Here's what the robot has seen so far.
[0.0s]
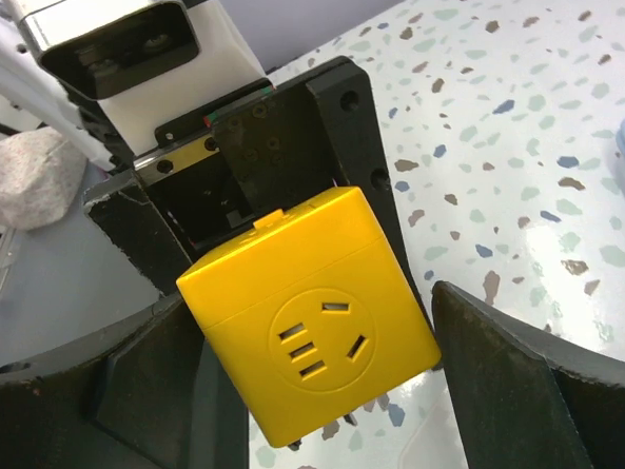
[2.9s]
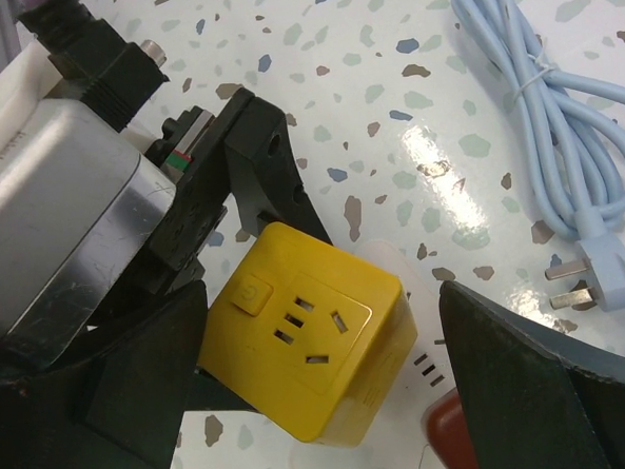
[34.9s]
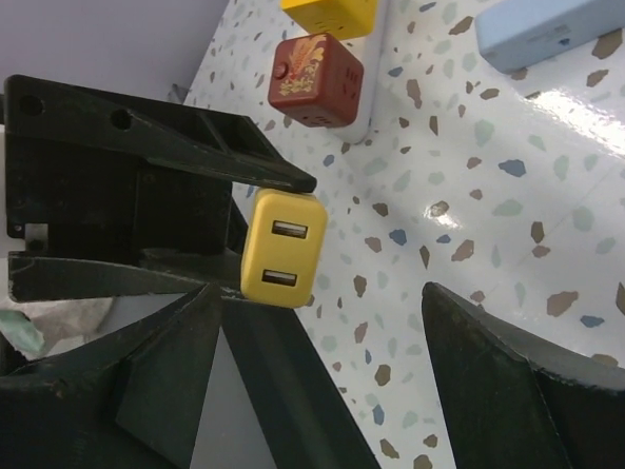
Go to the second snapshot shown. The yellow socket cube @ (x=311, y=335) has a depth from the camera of 13.3 cm.
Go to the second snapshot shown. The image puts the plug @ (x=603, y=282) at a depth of 17.9 cm.
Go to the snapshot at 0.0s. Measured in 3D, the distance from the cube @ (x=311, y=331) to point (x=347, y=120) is 8.2 cm.
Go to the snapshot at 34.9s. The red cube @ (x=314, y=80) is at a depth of 31.3 cm.
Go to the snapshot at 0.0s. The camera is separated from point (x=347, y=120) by 15.4 cm.
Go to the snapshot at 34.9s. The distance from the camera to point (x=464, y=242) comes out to 29.7 cm.
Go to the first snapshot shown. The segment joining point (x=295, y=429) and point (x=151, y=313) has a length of 5.2 cm.
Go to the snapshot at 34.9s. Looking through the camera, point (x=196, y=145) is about 16.4 cm away.
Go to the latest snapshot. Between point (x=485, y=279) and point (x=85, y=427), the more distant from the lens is point (x=485, y=279).
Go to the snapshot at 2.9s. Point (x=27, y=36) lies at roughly 47.2 cm from the camera.
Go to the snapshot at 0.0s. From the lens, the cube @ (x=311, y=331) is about 11.1 cm away.
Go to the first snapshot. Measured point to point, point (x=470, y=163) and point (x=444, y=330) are 28.9 cm apart.
